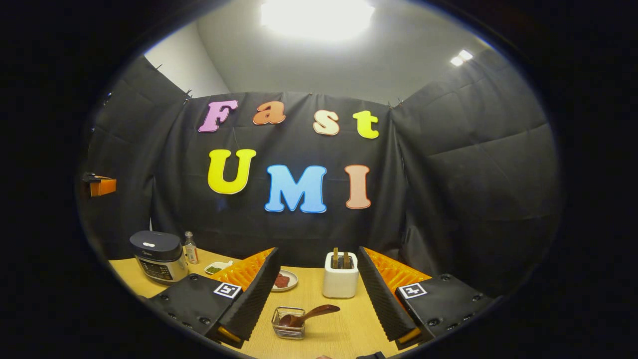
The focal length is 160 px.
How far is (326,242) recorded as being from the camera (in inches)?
36.13

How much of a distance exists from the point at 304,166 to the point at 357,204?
43.1 cm

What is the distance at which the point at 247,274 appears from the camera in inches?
3.46

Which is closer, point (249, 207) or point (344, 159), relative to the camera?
point (249, 207)

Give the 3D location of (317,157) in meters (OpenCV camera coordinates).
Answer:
(-0.022, -0.179, 1.022)

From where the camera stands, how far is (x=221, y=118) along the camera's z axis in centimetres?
94.8

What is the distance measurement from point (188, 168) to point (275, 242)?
834mm

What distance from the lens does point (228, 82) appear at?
217.4cm

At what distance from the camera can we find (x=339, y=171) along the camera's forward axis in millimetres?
1025

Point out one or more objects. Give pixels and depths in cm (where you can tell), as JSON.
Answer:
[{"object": "bottle", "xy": [189, 248]}, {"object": "wooden spoon", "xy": [308, 316]}, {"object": "table", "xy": [344, 329]}, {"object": "chopstick holder", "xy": [340, 277], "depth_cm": 43.4}, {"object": "wire basket", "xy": [288, 322]}, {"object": "plate", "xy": [292, 282], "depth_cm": 53.1}]

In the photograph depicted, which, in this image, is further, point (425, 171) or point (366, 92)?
point (366, 92)

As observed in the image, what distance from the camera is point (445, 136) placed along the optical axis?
65.6 cm

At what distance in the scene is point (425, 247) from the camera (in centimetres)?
67.8

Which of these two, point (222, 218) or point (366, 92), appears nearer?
point (222, 218)

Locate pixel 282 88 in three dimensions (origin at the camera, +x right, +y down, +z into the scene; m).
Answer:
(-0.733, -2.060, 2.530)

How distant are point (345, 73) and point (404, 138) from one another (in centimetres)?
196.6

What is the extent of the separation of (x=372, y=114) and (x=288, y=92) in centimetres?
74.3

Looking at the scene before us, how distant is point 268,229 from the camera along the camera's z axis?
87.8 cm
